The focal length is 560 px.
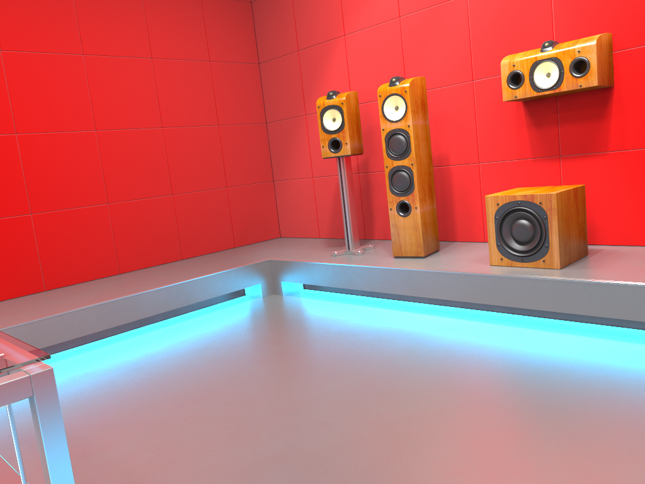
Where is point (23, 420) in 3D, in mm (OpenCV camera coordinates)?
(-1178, 701, 2202)

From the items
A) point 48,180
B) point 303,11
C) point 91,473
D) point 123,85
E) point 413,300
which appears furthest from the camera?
point 303,11

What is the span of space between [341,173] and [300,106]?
1.13 meters

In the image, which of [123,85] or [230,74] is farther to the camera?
[230,74]

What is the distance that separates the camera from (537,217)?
262 cm

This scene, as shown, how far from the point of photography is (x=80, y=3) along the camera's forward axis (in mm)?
3706

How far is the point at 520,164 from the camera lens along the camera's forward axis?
328 centimetres

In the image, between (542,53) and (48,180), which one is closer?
(542,53)

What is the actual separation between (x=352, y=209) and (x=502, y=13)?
1.46m

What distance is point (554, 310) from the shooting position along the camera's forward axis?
2.47 metres

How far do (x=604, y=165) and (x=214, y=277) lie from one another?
7.68ft

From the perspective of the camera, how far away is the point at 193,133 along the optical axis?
14.2ft

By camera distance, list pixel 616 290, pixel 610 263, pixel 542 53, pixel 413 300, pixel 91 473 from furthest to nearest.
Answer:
1. pixel 413 300
2. pixel 542 53
3. pixel 610 263
4. pixel 616 290
5. pixel 91 473

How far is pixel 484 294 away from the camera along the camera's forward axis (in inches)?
107

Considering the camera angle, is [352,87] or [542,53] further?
[352,87]

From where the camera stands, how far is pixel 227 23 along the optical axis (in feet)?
14.8

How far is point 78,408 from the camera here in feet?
7.41

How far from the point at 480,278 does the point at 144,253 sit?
2.47 meters

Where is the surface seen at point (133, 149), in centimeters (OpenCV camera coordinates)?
(-135, -66, 399)

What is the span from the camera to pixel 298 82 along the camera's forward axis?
4459 mm

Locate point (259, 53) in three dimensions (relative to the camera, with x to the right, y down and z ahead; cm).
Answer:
(-53, -159, 472)

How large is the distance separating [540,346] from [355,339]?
840mm

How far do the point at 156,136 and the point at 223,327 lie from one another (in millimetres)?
1690
